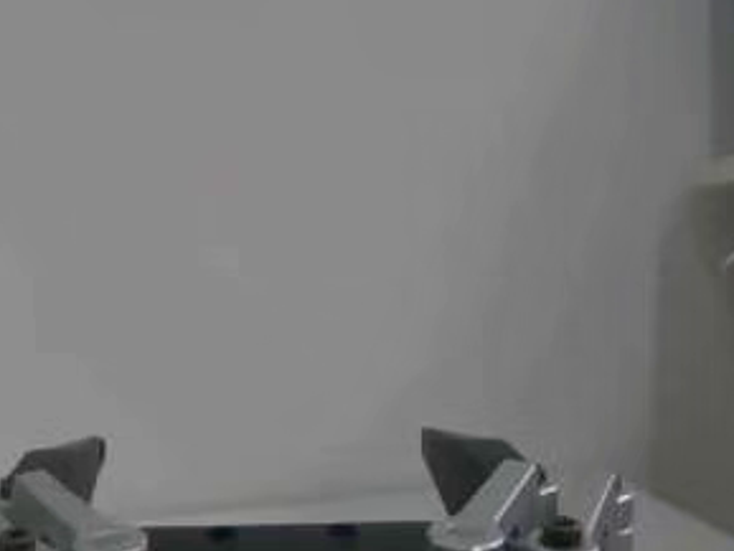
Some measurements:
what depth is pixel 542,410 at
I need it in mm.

615 mm from the camera.

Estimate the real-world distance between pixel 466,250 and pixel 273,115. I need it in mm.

About 162 mm, straight-line.

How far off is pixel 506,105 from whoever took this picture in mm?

Estimated at 593 mm.

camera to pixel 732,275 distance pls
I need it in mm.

646 mm or so.

